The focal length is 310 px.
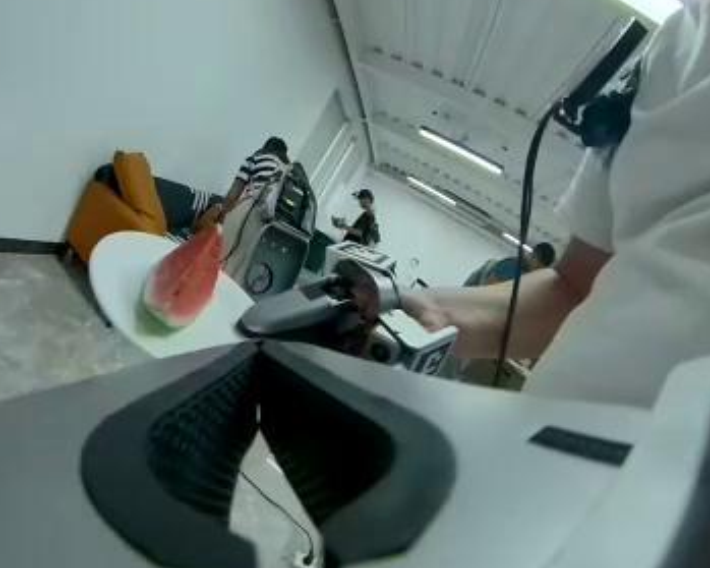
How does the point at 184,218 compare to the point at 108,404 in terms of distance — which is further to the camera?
the point at 184,218

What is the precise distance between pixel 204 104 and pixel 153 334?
6.666 ft

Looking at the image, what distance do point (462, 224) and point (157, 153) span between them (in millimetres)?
5469

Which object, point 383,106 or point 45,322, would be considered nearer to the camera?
point 45,322

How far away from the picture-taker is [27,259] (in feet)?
3.28

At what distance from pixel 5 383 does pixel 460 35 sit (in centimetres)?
364.9

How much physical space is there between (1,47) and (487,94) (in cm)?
395.1

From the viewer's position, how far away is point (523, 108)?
9.484 ft

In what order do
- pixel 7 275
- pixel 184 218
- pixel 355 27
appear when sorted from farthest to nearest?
pixel 355 27, pixel 184 218, pixel 7 275

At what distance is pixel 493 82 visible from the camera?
8.810 feet

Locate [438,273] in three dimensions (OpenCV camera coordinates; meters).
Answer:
(1.566, -0.159, 6.047)

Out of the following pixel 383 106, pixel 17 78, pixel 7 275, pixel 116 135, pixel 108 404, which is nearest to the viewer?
pixel 108 404

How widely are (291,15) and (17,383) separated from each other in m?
2.84

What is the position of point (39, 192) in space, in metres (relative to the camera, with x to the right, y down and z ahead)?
(-1.455, -0.337, 0.907)

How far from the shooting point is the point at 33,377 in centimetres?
72.4

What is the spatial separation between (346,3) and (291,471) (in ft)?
10.77

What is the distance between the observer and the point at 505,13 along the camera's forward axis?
1714 millimetres

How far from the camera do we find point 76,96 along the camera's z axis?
79.9 centimetres

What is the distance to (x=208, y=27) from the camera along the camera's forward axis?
120.7 centimetres

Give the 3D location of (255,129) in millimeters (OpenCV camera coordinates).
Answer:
(-816, -1314, 2299)

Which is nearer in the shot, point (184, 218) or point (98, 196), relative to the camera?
point (98, 196)

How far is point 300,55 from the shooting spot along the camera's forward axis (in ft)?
7.29

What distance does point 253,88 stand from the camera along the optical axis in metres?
1.94
